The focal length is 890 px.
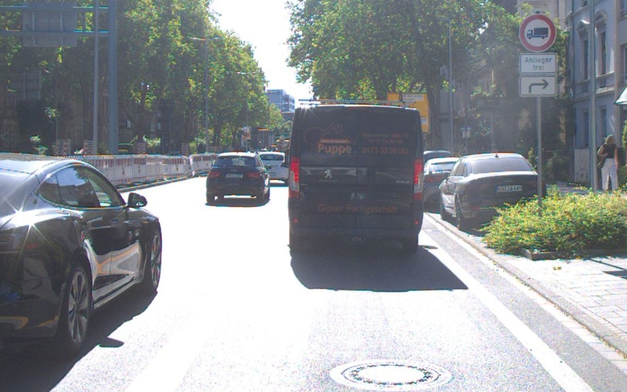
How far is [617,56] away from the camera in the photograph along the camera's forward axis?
130 ft

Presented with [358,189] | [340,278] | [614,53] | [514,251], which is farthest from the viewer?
[614,53]

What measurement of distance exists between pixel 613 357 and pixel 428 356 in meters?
1.40

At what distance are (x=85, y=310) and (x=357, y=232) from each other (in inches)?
222

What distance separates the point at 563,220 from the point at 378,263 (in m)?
3.12

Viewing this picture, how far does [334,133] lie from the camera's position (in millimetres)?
12804

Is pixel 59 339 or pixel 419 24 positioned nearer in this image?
pixel 59 339

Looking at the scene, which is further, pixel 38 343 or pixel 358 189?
pixel 358 189

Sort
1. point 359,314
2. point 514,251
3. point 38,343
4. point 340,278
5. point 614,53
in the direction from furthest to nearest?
point 614,53
point 514,251
point 340,278
point 359,314
point 38,343

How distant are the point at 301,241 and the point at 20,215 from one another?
756 centimetres

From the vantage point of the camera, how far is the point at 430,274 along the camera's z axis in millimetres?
11287

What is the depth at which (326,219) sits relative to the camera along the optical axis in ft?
42.1

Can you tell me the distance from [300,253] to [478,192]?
16.2ft

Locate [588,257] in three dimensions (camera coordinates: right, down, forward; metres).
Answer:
(3.83, 0.82, 12.32)

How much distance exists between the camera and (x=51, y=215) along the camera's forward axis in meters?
6.63

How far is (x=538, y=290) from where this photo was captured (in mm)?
10032

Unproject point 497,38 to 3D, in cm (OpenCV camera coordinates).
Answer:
(1060, -865, 5084)

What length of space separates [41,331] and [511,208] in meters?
10.6

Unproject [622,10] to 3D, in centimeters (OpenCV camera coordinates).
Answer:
(1398, -801, 3950)

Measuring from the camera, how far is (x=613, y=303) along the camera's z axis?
878cm

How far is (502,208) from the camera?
1527 centimetres

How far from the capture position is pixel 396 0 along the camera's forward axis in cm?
4885

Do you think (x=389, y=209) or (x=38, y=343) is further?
(x=389, y=209)
